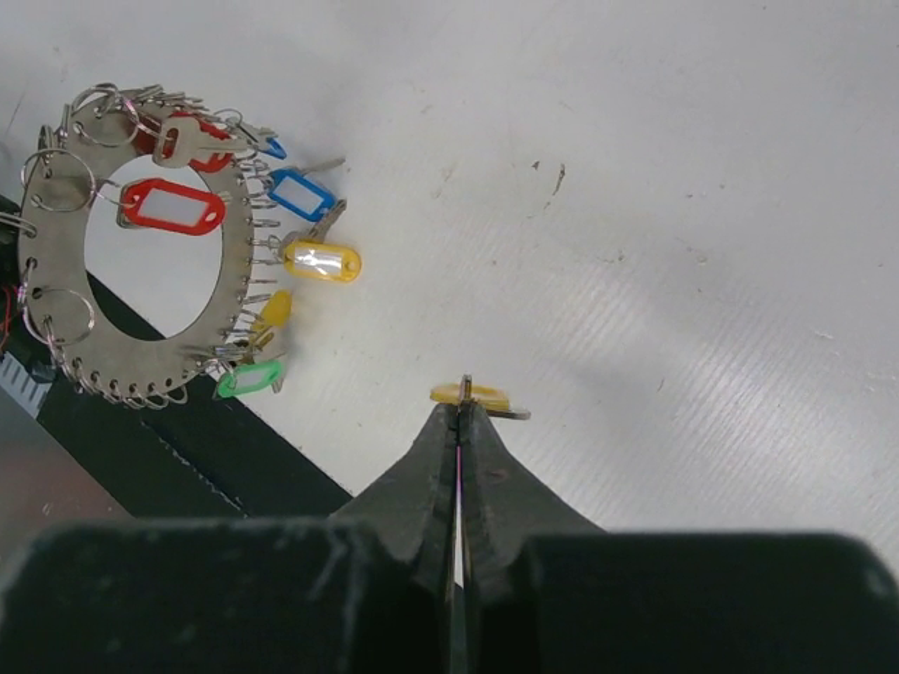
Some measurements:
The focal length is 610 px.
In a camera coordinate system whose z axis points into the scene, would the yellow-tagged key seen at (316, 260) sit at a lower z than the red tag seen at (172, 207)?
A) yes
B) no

B) no

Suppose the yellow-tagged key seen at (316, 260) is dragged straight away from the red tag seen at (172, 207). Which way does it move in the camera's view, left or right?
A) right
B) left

A) right

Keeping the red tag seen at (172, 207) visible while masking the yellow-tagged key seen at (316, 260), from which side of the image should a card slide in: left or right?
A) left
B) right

B) right

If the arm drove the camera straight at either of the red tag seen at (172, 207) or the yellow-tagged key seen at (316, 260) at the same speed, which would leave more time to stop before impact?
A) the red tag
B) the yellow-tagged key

B) the yellow-tagged key

